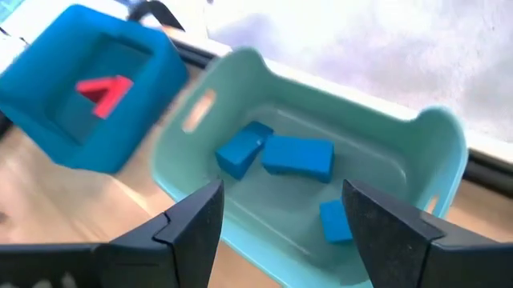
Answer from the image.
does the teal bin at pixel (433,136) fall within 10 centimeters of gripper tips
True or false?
false
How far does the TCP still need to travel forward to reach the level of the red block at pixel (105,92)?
26.5 centimeters
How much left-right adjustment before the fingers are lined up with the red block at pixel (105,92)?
left: 22.9 centimeters
